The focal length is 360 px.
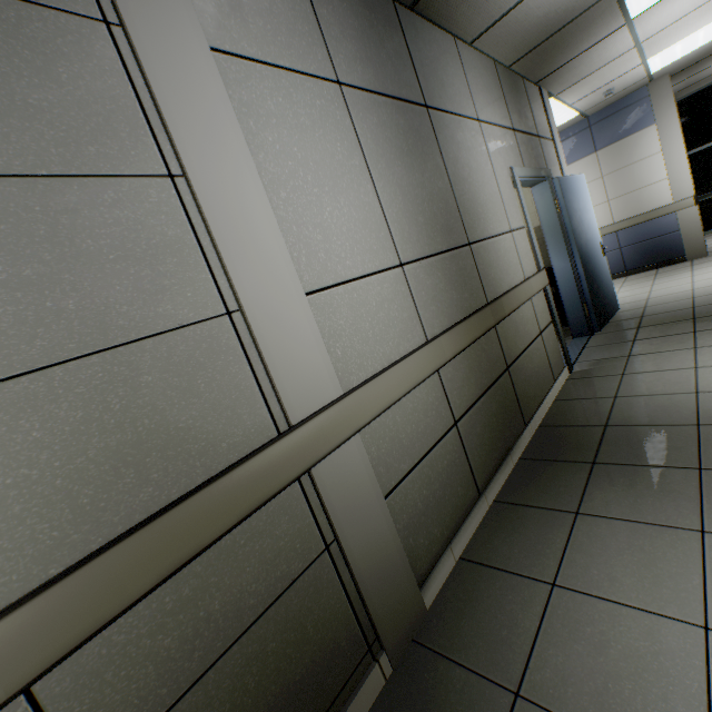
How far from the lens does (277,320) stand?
4.50 feet

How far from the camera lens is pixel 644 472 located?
207 cm

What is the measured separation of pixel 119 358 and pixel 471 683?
170cm

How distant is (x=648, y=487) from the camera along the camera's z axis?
1948 mm

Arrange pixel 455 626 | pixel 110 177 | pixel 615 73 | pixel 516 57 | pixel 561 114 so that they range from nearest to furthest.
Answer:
pixel 110 177
pixel 455 626
pixel 516 57
pixel 615 73
pixel 561 114

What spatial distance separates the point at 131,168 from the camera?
3.66ft

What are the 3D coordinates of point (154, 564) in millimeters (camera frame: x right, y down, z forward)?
(-546, 564, 962)

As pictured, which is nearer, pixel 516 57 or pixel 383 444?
pixel 383 444

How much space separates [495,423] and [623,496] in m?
0.80

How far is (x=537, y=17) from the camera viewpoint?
3.19 metres

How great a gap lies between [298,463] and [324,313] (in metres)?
0.65

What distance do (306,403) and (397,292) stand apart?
2.92 feet

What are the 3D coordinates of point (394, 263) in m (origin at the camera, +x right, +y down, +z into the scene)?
(0.21, -0.52, 1.99)

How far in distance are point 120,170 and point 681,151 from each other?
900 cm

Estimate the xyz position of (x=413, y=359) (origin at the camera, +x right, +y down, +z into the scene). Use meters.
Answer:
(0.30, 0.02, 1.89)

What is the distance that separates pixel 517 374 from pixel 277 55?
261 centimetres

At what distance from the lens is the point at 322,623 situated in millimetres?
1335

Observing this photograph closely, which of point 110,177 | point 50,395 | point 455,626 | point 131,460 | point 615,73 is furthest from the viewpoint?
point 615,73

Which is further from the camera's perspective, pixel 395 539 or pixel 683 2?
pixel 683 2

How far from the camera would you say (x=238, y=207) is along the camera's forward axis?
4.35ft

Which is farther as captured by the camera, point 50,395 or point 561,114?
point 561,114

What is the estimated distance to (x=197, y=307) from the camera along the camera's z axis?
1.19 m

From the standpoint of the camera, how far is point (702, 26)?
15.5 ft
